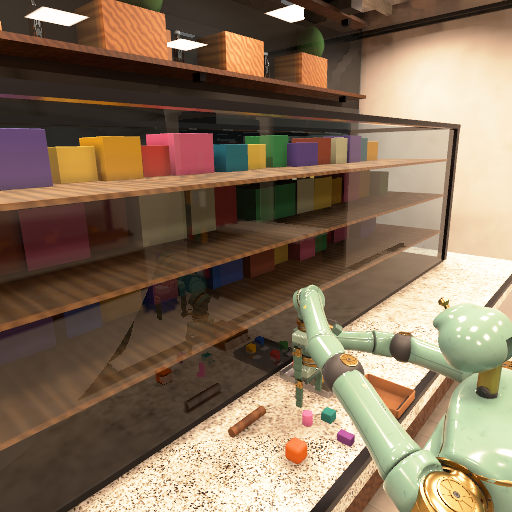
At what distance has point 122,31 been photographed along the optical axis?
6.821 ft

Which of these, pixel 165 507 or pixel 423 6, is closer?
pixel 165 507

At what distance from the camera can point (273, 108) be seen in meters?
1.39

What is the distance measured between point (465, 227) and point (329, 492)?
3681mm

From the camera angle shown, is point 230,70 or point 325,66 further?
point 325,66

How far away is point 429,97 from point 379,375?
3.40 metres

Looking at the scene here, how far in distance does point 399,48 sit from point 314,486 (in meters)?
4.30

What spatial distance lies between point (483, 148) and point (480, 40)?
3.149 ft

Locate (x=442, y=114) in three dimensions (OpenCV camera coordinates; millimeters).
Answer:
(1848, -1402, 4011)

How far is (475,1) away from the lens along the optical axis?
3.64 m

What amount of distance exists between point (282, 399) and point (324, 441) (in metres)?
0.26

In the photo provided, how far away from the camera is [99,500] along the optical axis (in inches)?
43.36

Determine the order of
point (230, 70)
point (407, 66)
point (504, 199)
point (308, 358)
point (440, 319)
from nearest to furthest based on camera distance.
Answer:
point (440, 319) < point (308, 358) < point (230, 70) < point (504, 199) < point (407, 66)

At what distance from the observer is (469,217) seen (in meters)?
4.04

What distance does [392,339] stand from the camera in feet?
4.17

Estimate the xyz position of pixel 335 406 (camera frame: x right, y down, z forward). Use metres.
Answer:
(0.291, 0.550, 1.480)

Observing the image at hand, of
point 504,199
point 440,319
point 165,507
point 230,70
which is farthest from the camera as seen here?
point 504,199

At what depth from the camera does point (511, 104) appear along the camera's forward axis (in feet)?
11.89

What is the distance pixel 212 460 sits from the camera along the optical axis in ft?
4.05

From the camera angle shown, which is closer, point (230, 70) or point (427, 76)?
point (230, 70)

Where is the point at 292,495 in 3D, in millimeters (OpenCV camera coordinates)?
(100, 654, 1104)

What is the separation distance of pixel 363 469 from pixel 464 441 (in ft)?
1.89

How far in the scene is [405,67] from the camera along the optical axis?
13.610 ft
